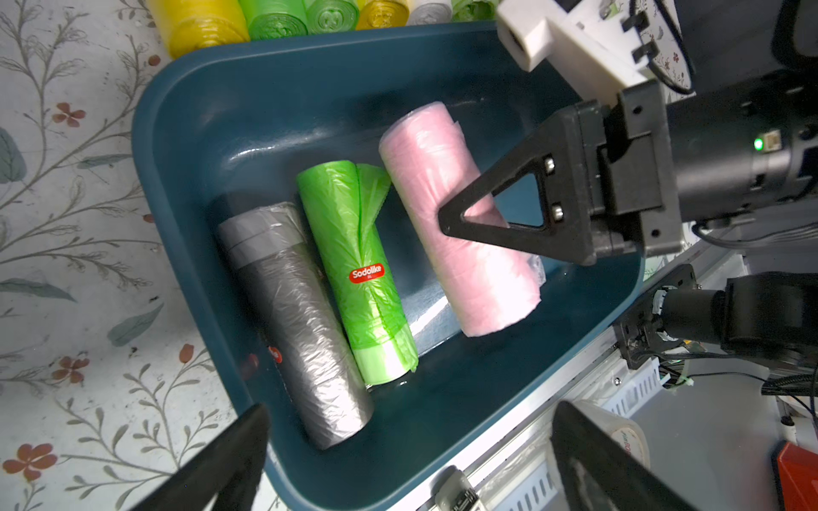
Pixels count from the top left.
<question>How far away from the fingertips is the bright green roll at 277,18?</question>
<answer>23.6 centimeters.</answer>
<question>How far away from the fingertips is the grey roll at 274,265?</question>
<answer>11.9 centimeters.</answer>
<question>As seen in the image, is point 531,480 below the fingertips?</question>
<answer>Yes.</answer>
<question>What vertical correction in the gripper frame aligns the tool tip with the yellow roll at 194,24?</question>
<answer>Up: 12.4 centimeters.</answer>
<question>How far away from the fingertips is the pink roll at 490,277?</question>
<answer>9.0 centimeters.</answer>
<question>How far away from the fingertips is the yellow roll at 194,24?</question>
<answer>22.3 centimeters.</answer>
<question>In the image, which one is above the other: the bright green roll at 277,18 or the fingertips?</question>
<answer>The bright green roll at 277,18.</answer>
